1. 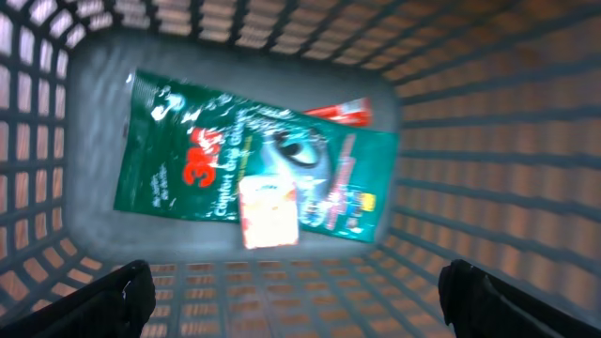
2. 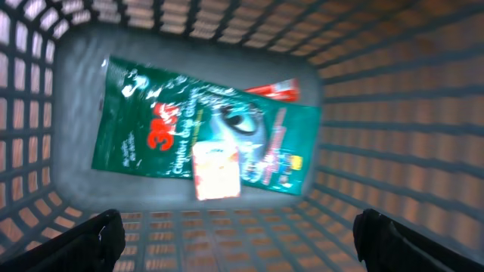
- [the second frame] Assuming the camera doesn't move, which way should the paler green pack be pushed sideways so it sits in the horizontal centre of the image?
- right
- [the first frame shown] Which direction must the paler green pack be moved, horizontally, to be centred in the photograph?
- right
